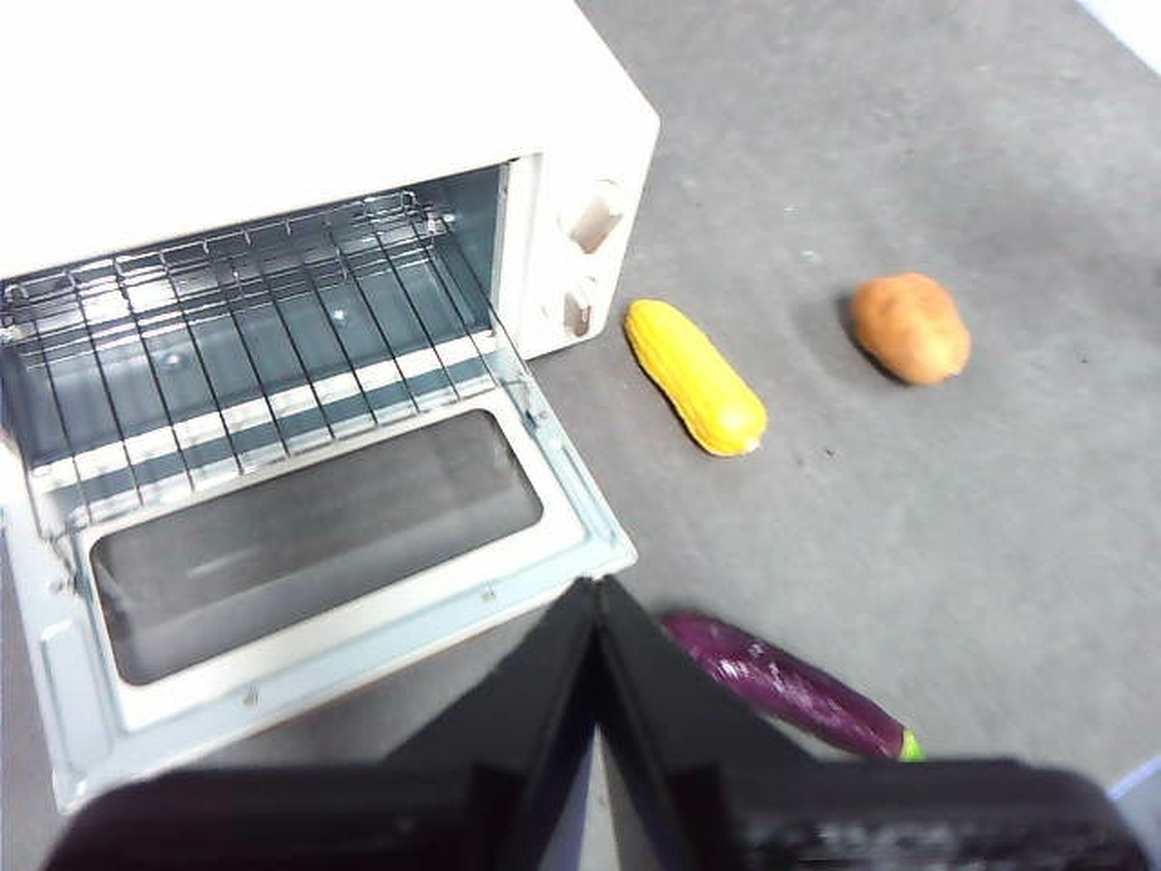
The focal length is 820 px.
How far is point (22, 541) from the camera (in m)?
0.41
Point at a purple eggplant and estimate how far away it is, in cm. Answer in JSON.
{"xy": [780, 681], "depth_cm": 44.1}
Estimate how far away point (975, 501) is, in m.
0.56
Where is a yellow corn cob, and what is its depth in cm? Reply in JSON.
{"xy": [697, 376], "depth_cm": 53.5}
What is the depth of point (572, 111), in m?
0.39
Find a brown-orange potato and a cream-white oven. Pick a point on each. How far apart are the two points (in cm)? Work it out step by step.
Brown-orange potato: pixel (911, 331), depth ≈ 56.7 cm
Cream-white oven: pixel (273, 89), depth ≈ 37.1 cm
Difference in the image plane ≈ 37.0 cm
Depth difference = 56.7 - 37.1 = 19.6 cm
Distance = sqrt(difference in the image plane^2 + depth difference^2) = sqrt(37.0^2 + 19.6^2) = 41.9 cm
